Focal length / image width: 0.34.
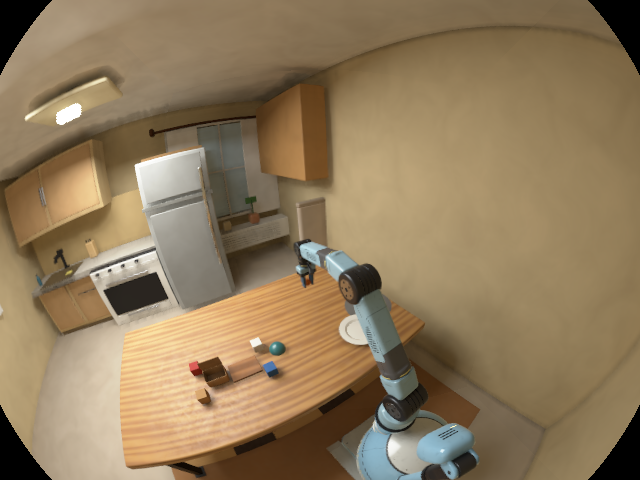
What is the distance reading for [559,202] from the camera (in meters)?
0.642

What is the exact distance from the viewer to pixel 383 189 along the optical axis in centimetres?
178.7

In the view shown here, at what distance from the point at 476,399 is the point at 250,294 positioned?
2199mm

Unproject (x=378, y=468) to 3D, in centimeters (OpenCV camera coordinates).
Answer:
(25.6, 100.1, 54.3)

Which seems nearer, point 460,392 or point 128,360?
point 128,360

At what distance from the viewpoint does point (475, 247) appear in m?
1.209

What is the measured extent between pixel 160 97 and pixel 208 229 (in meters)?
1.740

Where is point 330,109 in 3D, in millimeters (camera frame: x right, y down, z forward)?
(110, -1373, 1998)

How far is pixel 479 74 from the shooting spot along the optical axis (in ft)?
2.542

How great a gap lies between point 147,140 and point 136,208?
104.2cm

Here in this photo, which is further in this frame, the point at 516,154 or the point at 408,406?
the point at 516,154

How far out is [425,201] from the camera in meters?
1.470

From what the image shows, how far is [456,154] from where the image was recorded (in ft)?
3.749

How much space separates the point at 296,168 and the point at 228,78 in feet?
4.298

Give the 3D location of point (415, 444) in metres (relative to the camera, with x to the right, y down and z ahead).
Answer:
(0.409, 0.875, 0.567)

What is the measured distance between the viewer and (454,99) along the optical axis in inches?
39.16

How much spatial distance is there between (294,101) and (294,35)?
845mm

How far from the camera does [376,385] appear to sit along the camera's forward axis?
5.052 feet

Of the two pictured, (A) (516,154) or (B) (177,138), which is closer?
(A) (516,154)

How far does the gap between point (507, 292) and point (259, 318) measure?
1.723m

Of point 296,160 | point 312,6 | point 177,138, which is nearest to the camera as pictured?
point 312,6

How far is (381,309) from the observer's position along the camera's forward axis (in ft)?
2.134

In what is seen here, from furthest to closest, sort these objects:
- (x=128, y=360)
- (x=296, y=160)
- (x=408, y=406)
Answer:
(x=296, y=160) → (x=128, y=360) → (x=408, y=406)
